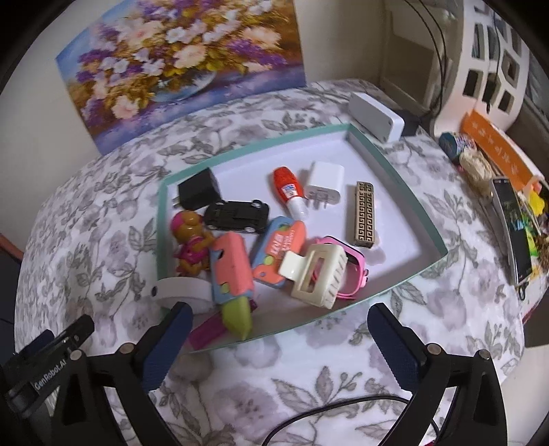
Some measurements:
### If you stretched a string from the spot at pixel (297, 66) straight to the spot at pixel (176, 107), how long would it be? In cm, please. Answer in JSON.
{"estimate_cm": 29.7}

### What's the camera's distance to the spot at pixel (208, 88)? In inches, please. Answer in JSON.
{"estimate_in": 14.5}

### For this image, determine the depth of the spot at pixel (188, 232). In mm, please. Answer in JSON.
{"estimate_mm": 211}

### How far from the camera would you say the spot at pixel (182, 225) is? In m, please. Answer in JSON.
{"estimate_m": 0.209}

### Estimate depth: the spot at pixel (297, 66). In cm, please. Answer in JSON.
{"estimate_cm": 35.3}

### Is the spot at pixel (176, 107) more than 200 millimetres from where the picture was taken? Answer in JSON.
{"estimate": true}

